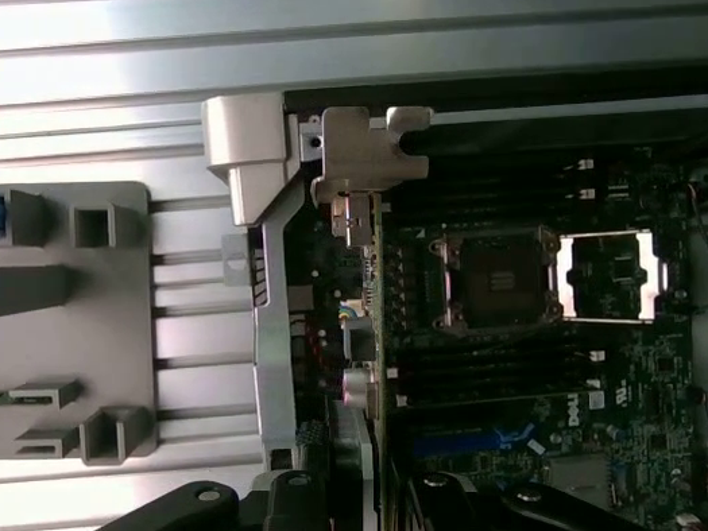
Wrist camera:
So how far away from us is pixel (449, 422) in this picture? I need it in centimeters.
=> Approximately 38.9 cm.
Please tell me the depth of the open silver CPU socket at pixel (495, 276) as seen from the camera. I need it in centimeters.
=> Roughly 39.0 cm from the viewpoint.
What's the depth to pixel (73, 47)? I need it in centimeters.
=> The camera is 38.5 cm from pixel (73, 47).
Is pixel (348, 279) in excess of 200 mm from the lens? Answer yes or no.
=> Yes.
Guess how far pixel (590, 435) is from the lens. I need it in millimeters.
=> 401 mm.
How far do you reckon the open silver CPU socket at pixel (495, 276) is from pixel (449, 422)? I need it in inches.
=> About 4.4 in.
